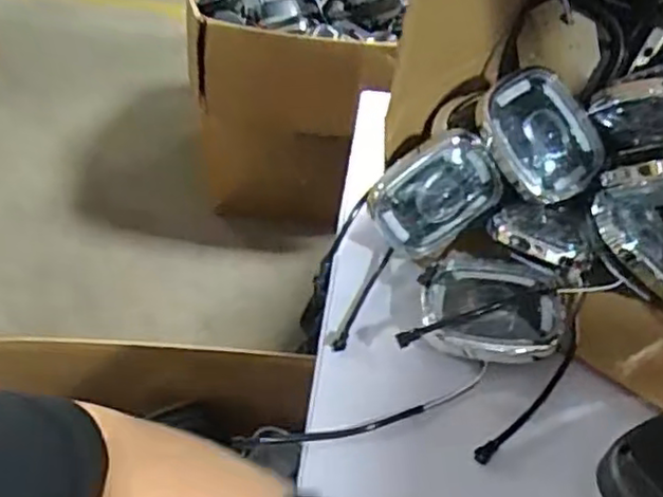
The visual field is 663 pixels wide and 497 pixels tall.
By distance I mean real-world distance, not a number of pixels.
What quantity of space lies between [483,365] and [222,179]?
4.458 feet

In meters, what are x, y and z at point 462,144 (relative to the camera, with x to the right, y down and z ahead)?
(0.109, -0.087, 0.592)

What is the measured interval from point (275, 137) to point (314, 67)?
0.236 m

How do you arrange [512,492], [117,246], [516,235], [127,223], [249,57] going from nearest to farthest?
[512,492] → [516,235] → [249,57] → [117,246] → [127,223]

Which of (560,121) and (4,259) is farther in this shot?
(4,259)

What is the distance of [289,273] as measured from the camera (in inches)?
63.66

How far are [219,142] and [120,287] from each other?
41.4 cm

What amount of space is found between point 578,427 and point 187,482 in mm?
306

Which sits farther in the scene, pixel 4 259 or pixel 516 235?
pixel 4 259

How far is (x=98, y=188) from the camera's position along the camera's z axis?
1946mm

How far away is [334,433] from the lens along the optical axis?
0.515 metres

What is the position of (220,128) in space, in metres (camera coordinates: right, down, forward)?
(-0.262, -0.287, 1.764)

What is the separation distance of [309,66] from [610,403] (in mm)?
1145

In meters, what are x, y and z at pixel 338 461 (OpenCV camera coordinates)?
(0.006, 0.150, 0.508)

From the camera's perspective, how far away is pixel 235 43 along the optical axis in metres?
1.565

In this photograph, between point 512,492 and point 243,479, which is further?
point 512,492

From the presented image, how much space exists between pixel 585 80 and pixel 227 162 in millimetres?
1263

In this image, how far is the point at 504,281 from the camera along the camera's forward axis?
59.9cm

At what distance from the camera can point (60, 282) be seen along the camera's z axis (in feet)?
5.779

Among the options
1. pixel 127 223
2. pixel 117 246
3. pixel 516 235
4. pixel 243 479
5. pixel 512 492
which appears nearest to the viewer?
pixel 243 479

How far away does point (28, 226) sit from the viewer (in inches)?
71.72

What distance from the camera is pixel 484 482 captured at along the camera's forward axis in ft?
1.636

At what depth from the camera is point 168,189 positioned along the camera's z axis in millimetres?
1887
